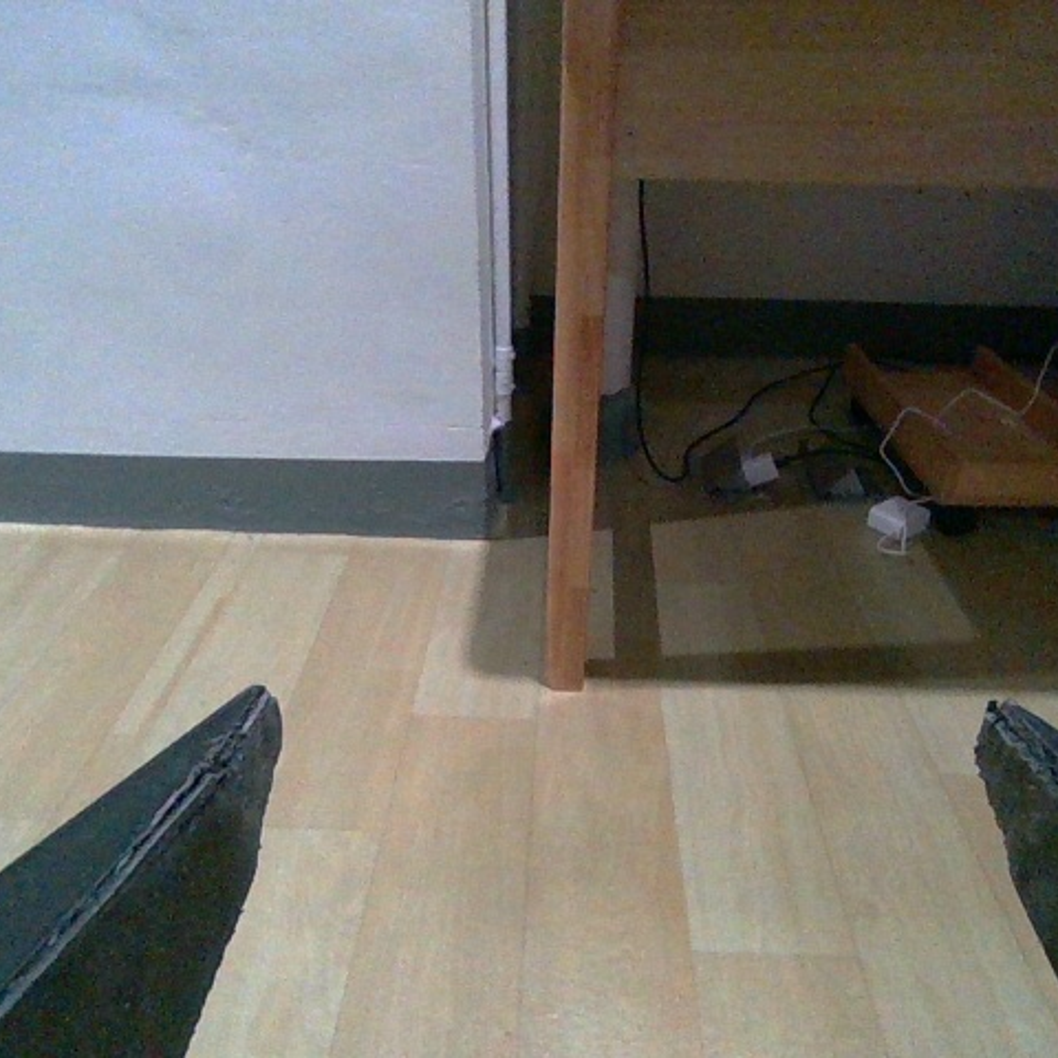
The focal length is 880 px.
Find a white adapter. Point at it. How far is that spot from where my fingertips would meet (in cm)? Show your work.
Where the fingertips would meet: pixel (627, 726), depth ≈ 10.2 cm
White adapter: pixel (895, 519), depth ≈ 115.3 cm
Ahead = object depth - fingertip depth = 115.3 - 10.2 = 105.1 cm
Right of the fingertips ≈ 44.5 cm
Down from the fingertips ≈ -5.1 cm
Total distance = √(ahead² + right² + down²) = √(105.1² + 44.5² + (-5.1)²) = 114.2 cm
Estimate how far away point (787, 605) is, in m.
1.03
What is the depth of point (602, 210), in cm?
67.4
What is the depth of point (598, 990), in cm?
62.1
